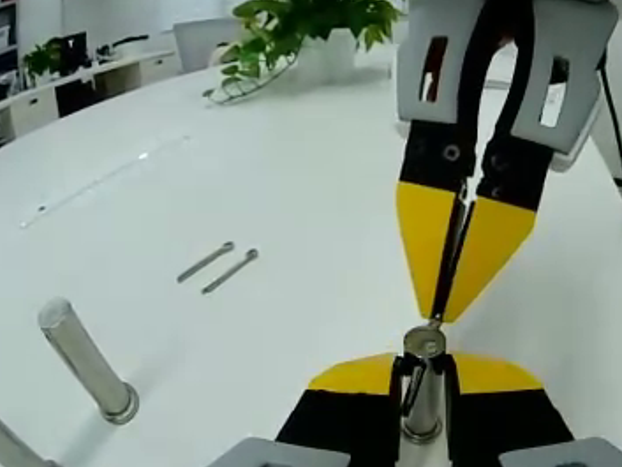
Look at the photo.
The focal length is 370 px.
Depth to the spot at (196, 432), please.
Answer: 0.154 meters
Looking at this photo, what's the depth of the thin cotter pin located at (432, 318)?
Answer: 0.124 meters
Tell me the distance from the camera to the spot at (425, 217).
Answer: 0.119 meters
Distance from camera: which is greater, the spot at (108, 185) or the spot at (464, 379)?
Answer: the spot at (108, 185)
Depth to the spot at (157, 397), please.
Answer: 0.171 meters
